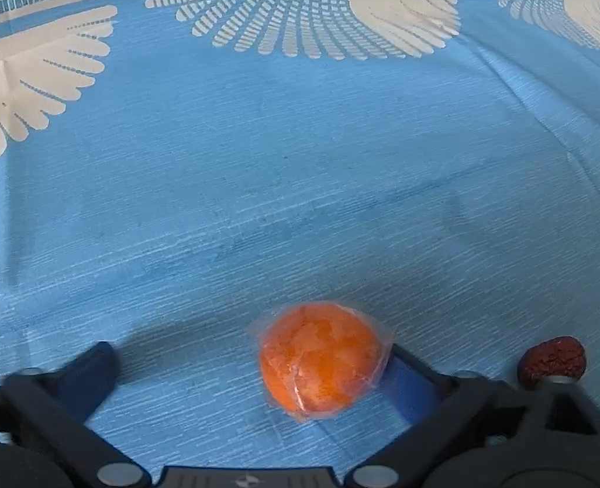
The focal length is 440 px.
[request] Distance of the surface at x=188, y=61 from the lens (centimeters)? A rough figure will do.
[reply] 24 centimeters
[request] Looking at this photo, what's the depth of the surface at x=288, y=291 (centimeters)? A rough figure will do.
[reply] 16 centimeters
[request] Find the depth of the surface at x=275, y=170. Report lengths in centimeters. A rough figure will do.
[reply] 20 centimeters
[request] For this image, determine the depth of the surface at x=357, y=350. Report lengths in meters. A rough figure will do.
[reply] 0.12 meters
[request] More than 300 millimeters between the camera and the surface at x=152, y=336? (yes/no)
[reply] no
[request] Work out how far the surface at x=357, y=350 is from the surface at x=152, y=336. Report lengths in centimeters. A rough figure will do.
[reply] 7 centimeters
